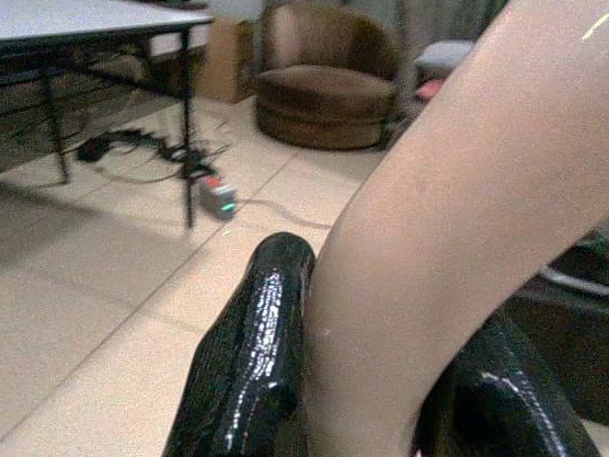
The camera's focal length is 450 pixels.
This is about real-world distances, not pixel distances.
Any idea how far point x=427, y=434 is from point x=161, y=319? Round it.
42 inches.
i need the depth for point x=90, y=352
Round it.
38 inches.
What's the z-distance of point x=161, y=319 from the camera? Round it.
42 inches.
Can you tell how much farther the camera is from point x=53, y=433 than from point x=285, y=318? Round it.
30 inches.
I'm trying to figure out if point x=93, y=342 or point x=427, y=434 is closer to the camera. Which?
Point x=427, y=434.
